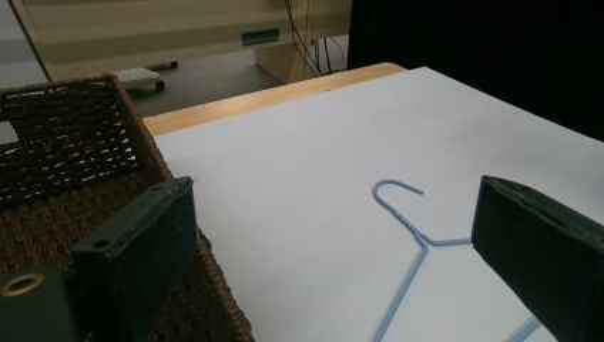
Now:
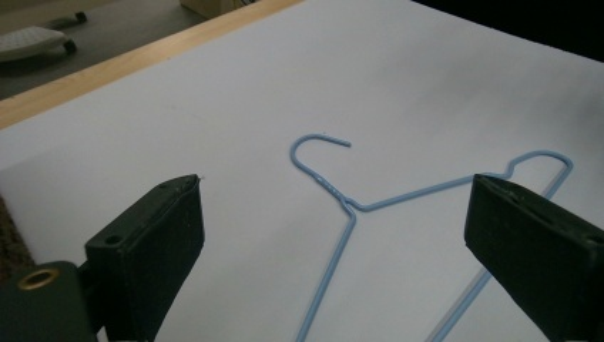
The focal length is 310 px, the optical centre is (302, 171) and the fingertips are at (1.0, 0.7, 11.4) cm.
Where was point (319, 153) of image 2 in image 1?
[397, 194]
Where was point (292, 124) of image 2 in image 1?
[373, 169]
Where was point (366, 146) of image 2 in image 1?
[437, 195]
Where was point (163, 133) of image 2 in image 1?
[271, 159]
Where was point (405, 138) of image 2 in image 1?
[470, 195]
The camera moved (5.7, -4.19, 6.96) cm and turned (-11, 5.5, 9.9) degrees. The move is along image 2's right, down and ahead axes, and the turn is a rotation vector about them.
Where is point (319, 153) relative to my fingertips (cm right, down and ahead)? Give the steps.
Same point in image 1: (397, 194)
Lens distortion: small
Without the rotation = (397, 194) rotated by (11, -5.5, -9.9) degrees = (363, 121)
Shift in x = 363 - 319 = 44 px
Pixels from centre = 363 - 302 = 61 px
Depth = (focal length × move right - pixels from centre × move ahead) / shift = (310 × 5.7 - 61 × 6.96) / 44 = (1767 - 424.56) / 44 = 1342.44 / 44 = 30.5 cm
Right of the camera = (x - centre x) × depth / focal length = (319 - 302) × 30.5 / 310 = 1.7 cm
Down from the camera = (y - centre y) × depth / focal length = (153 - 171) × 30.5 / 310 = -1.8 cm
From the fingertips = (right, down, depth) - fingertips = (1.7, -1.8, 30.5) - (1.0, 0.7, 11.4) = (0.7, -2.5, 19.1) cm
Would the fingertips close on that exact spot? no
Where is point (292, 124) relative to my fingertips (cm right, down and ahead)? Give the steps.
Same point in image 1: (373, 169)
Lens distortion: small
Without the rotation = (373, 169) rotated by (11, -5.5, -9.9) degrees = (337, 100)
Shift in x = 337 - 292 = 45 px
Pixels from centre = 337 - 302 = 35 px
Depth = (focal length × move right - pixels from centre × move ahead) / shift = (310 × 5.7 - 35 × 6.96) / 45 = (1767 - 243.6) / 45 = 1523.4 / 45 = 33.9 cm
Right of the camera = (x - centre x) × depth / focal length = (292 - 302) × 33.9 / 310 = -1.1 cm
Down from the camera = (y - centre y) × depth / focal length = (124 - 171) × 33.9 / 310 = -5.1 cm
From the fingertips = (right, down, depth) - fingertips = (-1.1, -5.1, 33.9) - (1.0, 0.7, 11.4) = (-2.1, -5.8, 22.5) cm
Would the fingertips close on that exact spot? no
